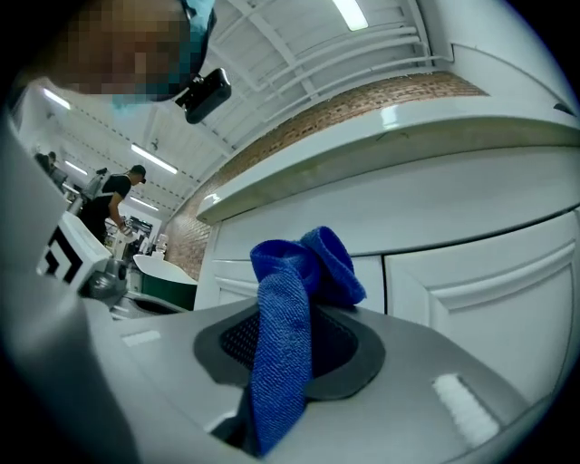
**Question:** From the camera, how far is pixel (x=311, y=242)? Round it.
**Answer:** 0.10 m

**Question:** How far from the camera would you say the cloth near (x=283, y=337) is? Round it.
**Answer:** 0.07 m

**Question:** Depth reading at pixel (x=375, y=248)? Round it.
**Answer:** 0.11 m

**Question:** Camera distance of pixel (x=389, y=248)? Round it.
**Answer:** 0.10 m

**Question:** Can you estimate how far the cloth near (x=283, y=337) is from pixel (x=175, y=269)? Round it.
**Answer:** 2.10 m

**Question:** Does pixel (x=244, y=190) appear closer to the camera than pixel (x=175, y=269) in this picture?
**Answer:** yep

